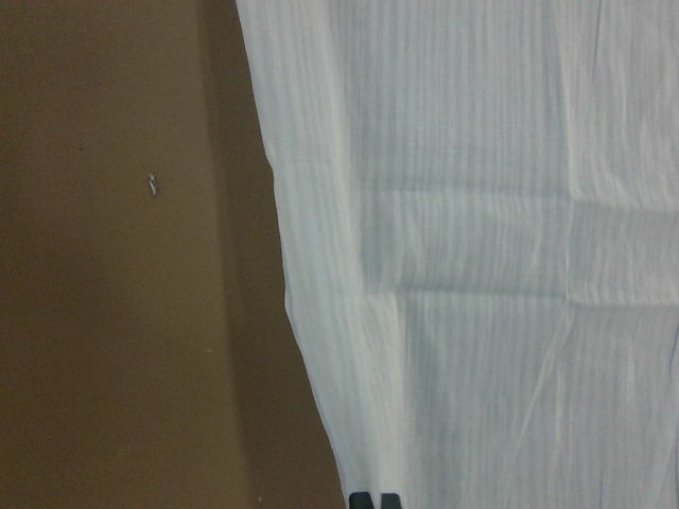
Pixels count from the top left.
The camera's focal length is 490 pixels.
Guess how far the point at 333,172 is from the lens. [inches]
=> Maybe 7.6 in.
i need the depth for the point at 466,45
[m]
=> 0.210 m or so.
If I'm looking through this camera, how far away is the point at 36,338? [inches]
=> About 7.1 in.
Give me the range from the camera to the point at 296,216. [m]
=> Depth: 0.190 m.
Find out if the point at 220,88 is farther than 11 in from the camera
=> No
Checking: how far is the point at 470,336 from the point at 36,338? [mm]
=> It comes to 167 mm.
